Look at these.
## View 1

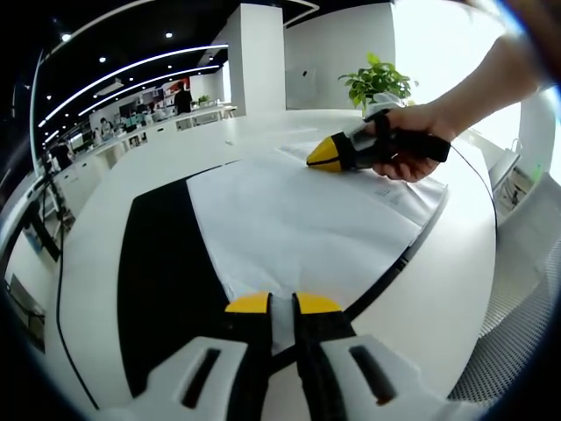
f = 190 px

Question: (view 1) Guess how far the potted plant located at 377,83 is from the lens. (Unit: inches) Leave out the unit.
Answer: 23.8

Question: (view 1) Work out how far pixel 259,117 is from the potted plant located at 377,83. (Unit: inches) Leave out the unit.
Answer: 24.0

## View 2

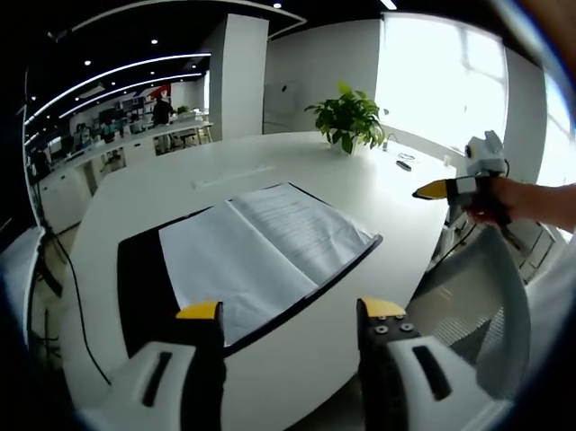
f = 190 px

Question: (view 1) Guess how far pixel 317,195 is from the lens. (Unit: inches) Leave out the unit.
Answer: 8.5

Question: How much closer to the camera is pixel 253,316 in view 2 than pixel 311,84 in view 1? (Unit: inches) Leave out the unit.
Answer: 96.6

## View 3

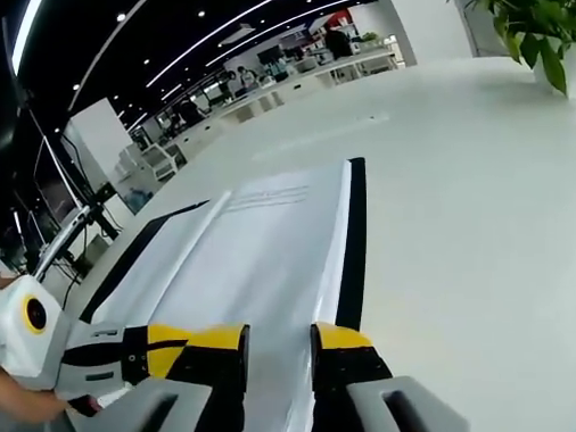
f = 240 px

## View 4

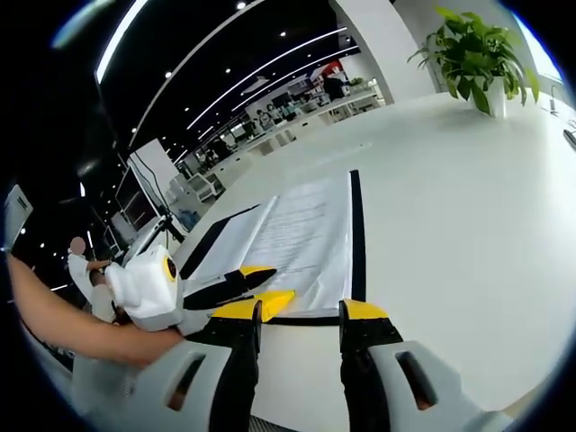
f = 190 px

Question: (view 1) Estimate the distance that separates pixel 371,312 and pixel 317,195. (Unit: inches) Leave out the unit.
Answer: 5.7

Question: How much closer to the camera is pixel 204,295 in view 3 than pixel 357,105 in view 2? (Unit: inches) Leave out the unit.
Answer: 22.2

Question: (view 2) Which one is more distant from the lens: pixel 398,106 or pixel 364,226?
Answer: pixel 398,106

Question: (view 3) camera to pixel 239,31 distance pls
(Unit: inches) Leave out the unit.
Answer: 175.4

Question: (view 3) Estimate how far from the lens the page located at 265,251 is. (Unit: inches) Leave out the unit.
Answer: 8.4

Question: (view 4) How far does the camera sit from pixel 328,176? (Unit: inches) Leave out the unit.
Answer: 17.0

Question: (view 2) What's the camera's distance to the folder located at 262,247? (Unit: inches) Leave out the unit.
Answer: 12.5

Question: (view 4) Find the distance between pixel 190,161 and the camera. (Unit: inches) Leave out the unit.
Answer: 185.1

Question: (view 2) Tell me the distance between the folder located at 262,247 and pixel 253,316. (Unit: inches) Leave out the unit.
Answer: 5.0

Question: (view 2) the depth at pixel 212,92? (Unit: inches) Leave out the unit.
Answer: 92.8

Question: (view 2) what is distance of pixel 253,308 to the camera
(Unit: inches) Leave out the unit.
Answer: 8.9

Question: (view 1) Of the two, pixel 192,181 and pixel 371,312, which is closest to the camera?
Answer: pixel 371,312

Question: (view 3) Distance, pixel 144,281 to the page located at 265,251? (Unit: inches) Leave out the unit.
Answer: 7.8

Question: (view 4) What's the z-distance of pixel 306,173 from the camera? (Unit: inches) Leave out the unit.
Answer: 20.5

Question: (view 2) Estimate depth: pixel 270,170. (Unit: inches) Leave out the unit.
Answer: 25.0

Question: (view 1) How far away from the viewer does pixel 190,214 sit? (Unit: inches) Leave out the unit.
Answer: 8.1

